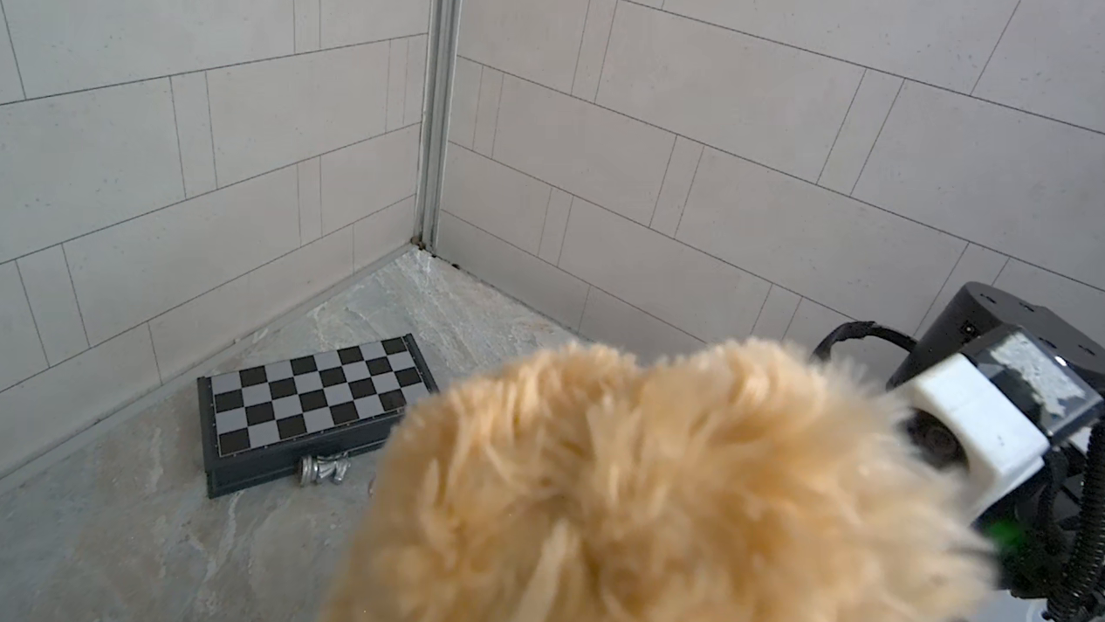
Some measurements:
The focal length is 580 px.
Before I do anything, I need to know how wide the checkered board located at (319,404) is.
Looks like 12.1cm.
